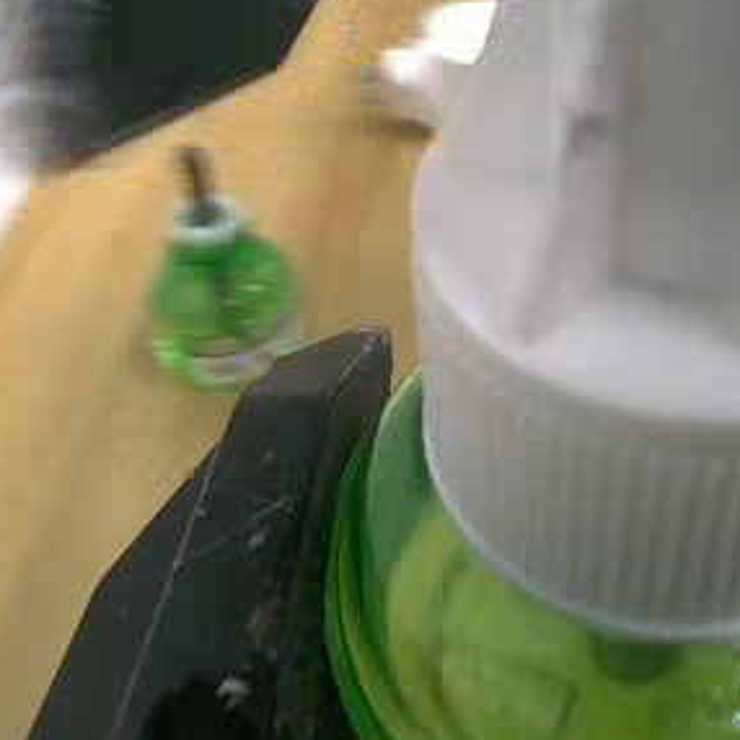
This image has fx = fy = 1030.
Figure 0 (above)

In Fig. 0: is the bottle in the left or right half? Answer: left
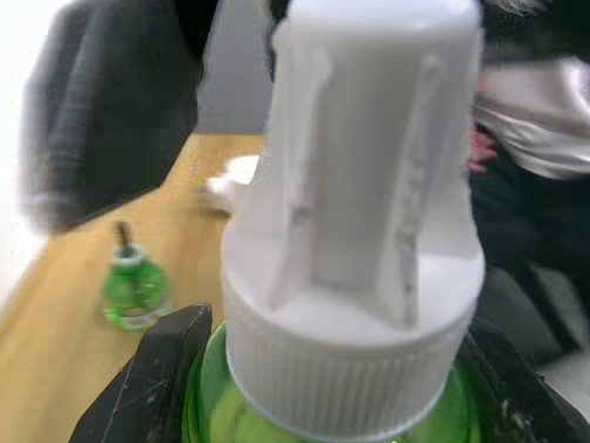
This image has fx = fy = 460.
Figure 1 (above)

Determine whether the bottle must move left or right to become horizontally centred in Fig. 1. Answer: right
